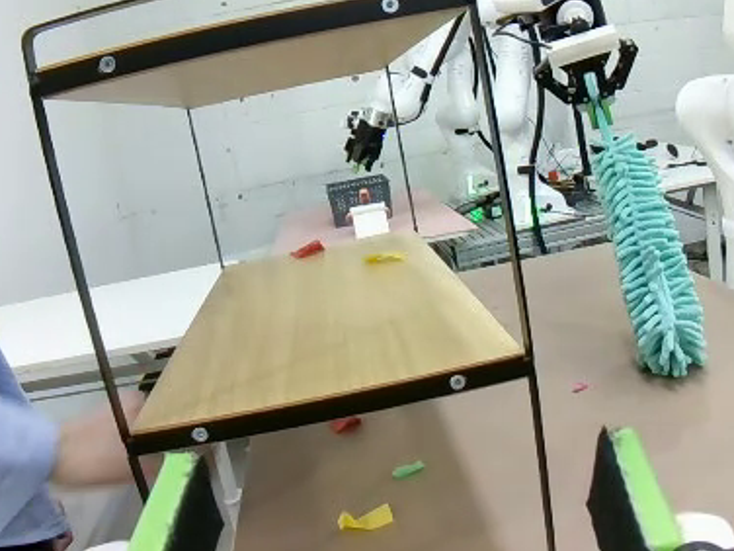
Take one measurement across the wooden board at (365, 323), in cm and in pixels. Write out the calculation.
Real size: about 19.2 cm
Edge pixels: (169, 365), (478, 300)
Size in pixels = sqrt((478 - 169)^2 + (365 - 300)^2) = 316 px
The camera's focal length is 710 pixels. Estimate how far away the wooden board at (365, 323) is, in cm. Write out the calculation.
Depth = focal length * real size / size in pixels = 710 * 19.2 / 316 = 43.1 cm
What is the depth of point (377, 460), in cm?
58.4
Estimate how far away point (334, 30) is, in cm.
30.1
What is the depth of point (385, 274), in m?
0.546
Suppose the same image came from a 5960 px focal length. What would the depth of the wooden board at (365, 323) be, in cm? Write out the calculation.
Depth = focal length * real size / size in pixels = 5960 * 19.2 / 316 = 362.1 cm
